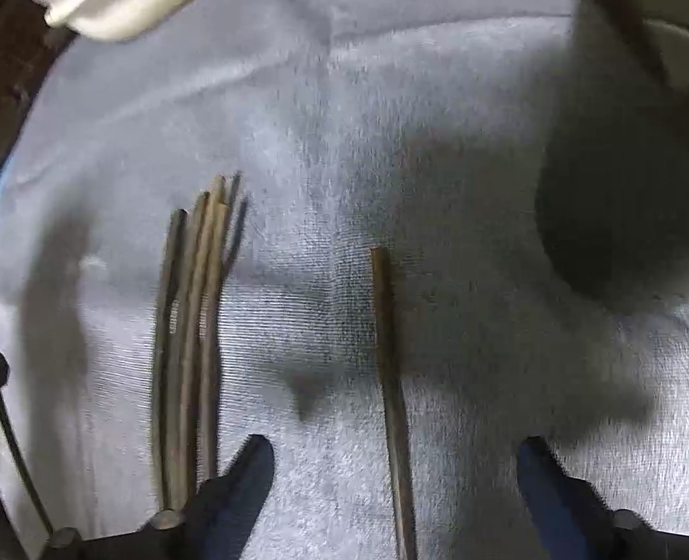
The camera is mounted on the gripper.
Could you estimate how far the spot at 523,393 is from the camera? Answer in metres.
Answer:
0.122 metres
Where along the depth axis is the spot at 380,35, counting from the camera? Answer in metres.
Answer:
0.182 metres
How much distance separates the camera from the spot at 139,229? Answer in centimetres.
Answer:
20.3 centimetres
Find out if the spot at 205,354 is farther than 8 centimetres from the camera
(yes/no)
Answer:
yes
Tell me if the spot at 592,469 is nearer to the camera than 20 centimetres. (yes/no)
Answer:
yes
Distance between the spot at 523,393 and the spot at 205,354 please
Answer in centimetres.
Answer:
13.0 centimetres
